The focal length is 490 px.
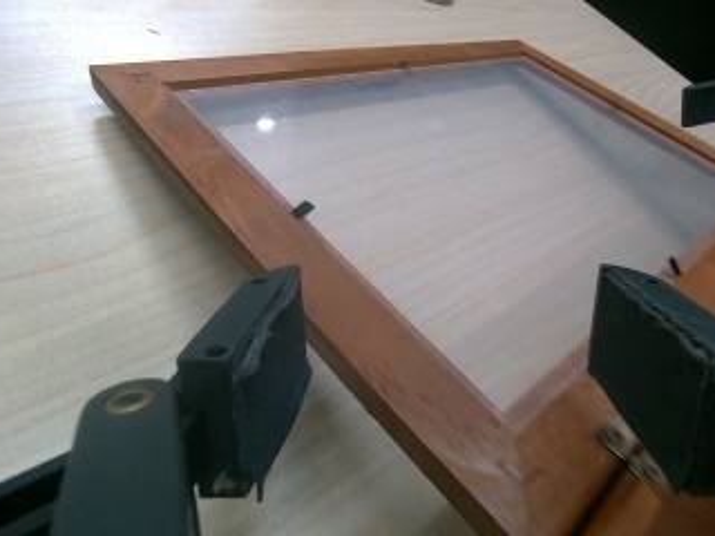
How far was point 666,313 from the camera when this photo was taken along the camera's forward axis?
0.236ft

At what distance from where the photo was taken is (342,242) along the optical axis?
0.169 meters

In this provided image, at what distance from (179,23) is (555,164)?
198 mm

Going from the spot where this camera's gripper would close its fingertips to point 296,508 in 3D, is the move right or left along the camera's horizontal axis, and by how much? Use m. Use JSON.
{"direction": "left", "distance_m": 0.035}

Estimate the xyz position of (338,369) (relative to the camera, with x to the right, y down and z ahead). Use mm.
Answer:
(-3, 19, 93)

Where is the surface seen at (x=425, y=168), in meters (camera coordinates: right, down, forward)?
(0.031, -0.045, 0.217)

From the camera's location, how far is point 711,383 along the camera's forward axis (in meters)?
0.060

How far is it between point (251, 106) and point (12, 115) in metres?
0.078

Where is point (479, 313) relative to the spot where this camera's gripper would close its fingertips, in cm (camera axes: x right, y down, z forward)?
(2.3, 0.9, 5.7)

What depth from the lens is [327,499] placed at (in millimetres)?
123

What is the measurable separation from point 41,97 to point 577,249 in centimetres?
21.4

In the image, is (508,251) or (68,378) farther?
(508,251)

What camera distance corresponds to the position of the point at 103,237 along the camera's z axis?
0.151m

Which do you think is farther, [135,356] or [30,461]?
[135,356]

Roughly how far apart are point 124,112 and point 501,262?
144mm

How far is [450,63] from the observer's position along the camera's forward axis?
0.284 m

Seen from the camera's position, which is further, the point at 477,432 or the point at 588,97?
the point at 588,97

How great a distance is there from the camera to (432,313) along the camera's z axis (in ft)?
0.533

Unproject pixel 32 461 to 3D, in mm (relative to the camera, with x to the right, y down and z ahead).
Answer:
(-70, 42, 112)

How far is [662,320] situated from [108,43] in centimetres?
22.4

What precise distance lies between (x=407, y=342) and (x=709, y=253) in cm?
14.1

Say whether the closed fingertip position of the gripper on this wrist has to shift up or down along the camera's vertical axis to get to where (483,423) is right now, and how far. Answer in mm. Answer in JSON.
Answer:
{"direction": "down", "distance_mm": 20}

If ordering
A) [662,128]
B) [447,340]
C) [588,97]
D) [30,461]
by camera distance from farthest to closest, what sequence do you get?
[588,97] > [662,128] > [447,340] > [30,461]

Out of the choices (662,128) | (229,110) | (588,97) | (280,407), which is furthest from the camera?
(588,97)

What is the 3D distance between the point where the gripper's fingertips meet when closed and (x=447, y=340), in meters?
0.047

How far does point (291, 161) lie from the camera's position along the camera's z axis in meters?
0.186

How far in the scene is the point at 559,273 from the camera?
0.630 feet
